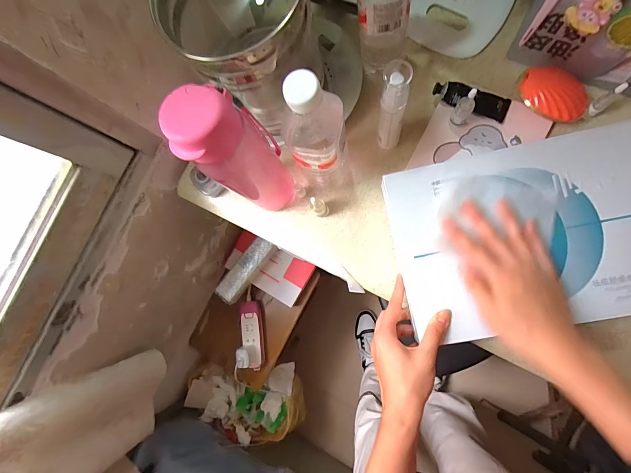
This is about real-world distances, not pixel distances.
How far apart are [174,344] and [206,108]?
0.700m

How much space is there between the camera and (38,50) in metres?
0.291

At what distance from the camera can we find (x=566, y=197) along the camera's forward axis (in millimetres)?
378

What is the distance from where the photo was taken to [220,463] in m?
0.847

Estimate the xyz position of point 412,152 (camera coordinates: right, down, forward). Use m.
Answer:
(0.140, -0.122, 0.464)

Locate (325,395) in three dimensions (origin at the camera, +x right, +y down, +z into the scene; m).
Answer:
(0.036, 0.547, 1.106)

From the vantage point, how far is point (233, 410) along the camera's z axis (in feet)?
3.217

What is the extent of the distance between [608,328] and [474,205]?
0.227 m

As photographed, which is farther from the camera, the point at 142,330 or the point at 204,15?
the point at 142,330

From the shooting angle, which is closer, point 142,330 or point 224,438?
point 142,330

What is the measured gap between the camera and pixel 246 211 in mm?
512

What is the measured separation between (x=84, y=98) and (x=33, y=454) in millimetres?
491

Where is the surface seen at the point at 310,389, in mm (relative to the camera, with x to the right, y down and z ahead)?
(-17, 531, 1116)

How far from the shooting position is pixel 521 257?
0.362m

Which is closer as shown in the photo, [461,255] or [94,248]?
[461,255]

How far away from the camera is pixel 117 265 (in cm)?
50.4

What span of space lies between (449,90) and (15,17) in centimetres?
46.6

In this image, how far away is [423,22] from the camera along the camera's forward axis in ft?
1.568

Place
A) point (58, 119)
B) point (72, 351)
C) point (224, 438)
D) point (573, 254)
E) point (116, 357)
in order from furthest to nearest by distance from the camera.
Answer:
point (224, 438)
point (116, 357)
point (72, 351)
point (573, 254)
point (58, 119)

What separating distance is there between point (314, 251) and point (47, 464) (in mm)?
508

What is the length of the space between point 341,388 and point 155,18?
1.108 m

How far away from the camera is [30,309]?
0.407 m

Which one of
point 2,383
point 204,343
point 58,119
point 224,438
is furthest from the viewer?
point 224,438
